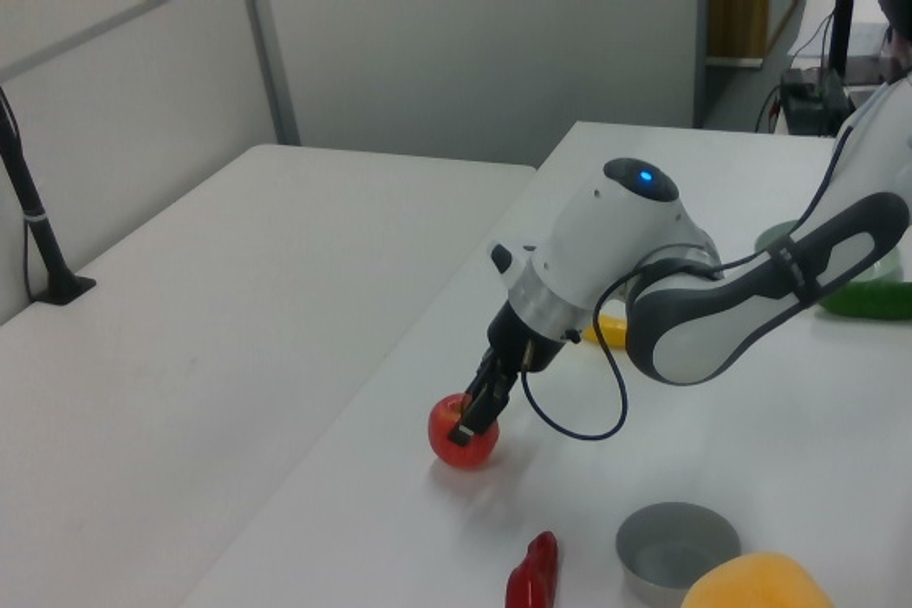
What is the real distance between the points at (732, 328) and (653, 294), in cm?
7.6
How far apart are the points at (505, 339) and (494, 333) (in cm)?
1.8
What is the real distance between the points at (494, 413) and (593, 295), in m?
0.158
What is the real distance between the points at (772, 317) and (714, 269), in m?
0.079
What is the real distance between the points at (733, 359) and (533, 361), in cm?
20.7
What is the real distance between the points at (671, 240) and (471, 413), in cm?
26.1
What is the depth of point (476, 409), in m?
0.995
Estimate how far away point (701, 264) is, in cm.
90.2
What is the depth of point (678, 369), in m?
0.871
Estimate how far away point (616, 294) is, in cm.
95.9
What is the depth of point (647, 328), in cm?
86.8
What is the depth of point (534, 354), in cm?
98.2
